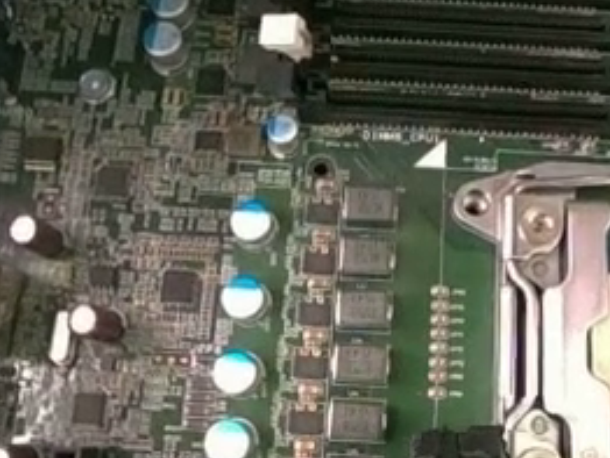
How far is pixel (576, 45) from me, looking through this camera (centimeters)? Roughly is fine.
About 19 cm.
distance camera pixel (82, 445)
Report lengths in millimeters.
About 186 mm.
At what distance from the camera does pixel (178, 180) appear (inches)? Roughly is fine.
About 8 in.
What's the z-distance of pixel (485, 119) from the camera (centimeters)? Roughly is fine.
About 19 cm.
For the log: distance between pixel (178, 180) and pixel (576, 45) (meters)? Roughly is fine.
About 0.09 m.
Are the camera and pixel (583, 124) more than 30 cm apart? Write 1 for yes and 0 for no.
0
